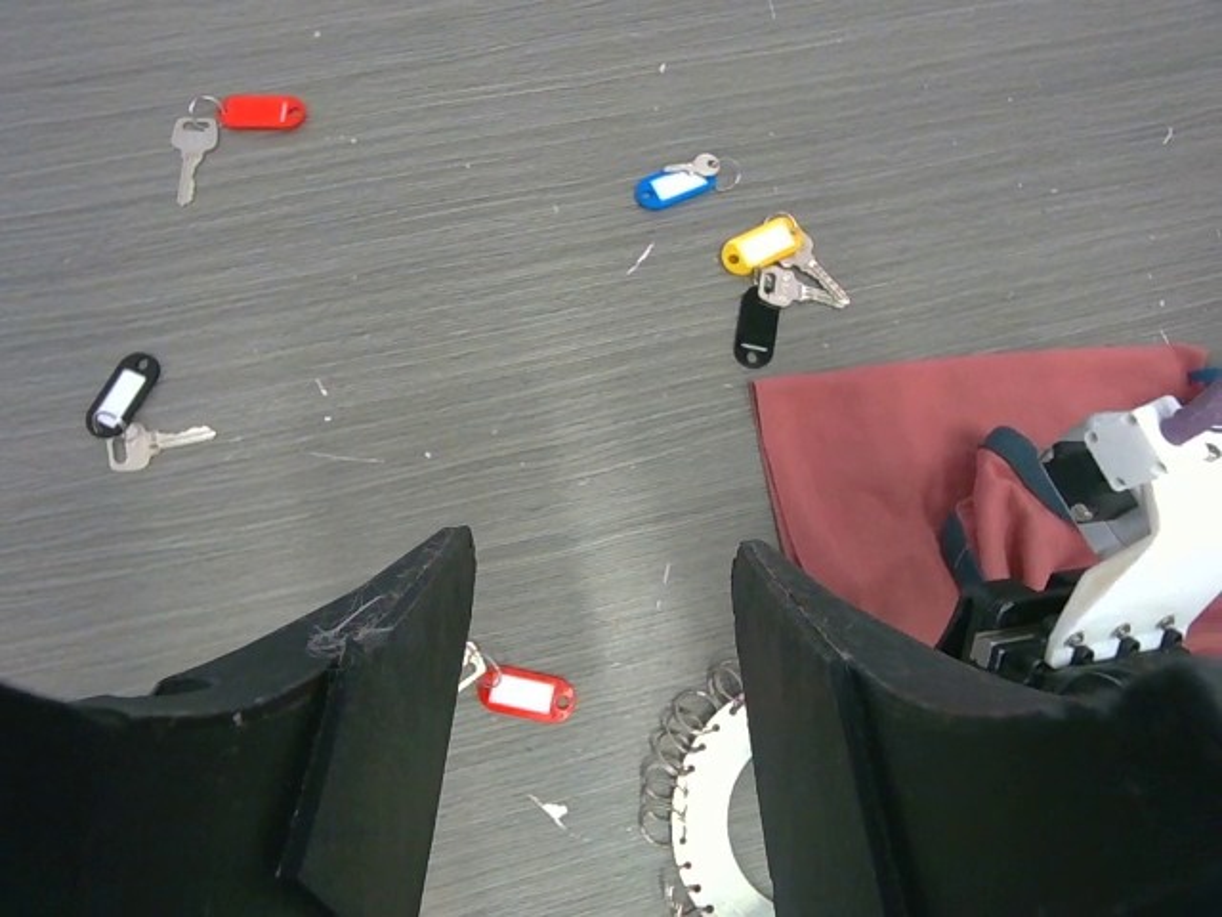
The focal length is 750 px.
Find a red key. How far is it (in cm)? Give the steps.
Location: (243, 113)
Edge pixels: (218, 112), (306, 112)
Span in the image = 306 - 218 = 88 px
True span ≈ 4.8 cm
Distance = focal length × true span / span in the image = 750 × 4.8 / 88 = 40.9 cm
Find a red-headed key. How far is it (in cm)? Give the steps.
Location: (531, 696)
Edge pixels: (478, 683), (573, 704)
Span in the image = √((573 - 478)² + (704 - 683)²) = 97 px
True span ≈ 4.8 cm
Distance = focal length × true span / span in the image = 750 × 4.8 / 97 = 37.1 cm
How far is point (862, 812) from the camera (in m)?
0.07
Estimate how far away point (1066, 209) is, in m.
0.44
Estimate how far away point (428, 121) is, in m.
0.43
